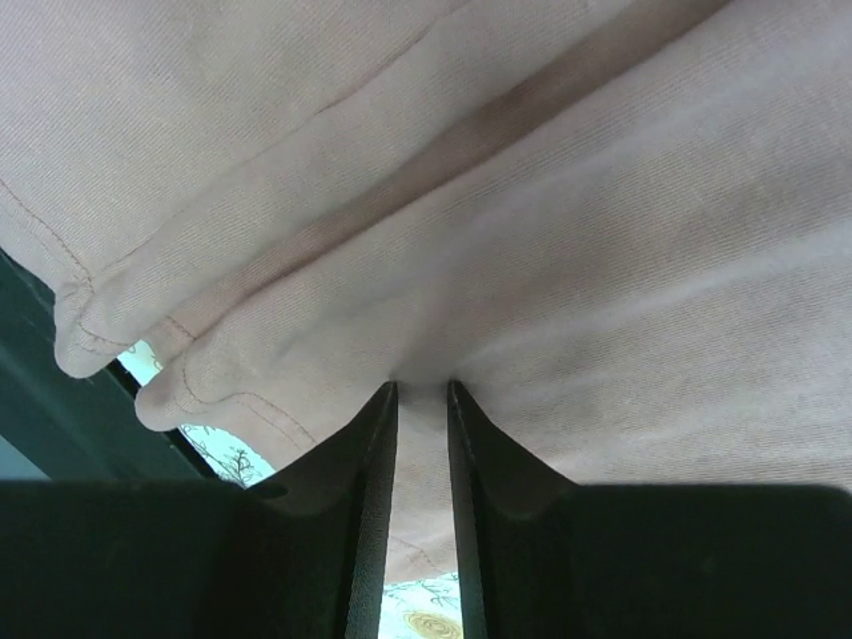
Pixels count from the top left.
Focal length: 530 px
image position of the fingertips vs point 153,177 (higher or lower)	lower
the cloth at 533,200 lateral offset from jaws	right by 2.4 centimetres
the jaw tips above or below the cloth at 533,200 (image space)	below
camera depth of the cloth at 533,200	11.2 centimetres
